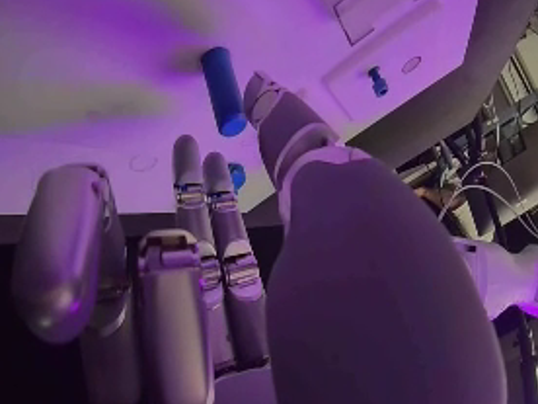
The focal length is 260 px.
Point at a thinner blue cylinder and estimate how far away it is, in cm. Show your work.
Pixel: (215, 65)
Edge pixels: (213, 50), (235, 135)
Size in pixels = sqrt((235 - 213)^2 + (135 - 50)^2) = 88 px
True size ≈ 4.2 cm
Distance = focal length * true size / size in pixels = 260 * 4.2 / 88 = 12.4 cm
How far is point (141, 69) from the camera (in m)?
0.12
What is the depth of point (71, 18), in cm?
7.9
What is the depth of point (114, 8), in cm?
8.8
